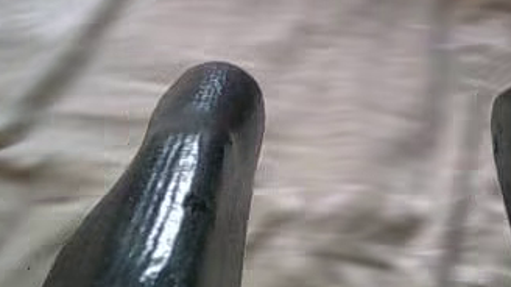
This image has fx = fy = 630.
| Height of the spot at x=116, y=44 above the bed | 0.0 cm |
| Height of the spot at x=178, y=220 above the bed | 30.2 cm |
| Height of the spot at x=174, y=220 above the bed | 30.2 cm |
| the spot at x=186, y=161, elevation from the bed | 30.0 cm |
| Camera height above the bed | 36.0 cm |
